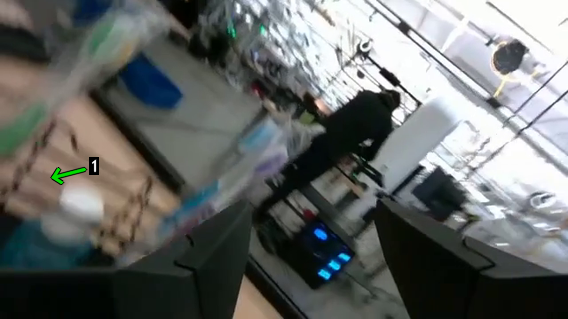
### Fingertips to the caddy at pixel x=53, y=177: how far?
30.3 cm

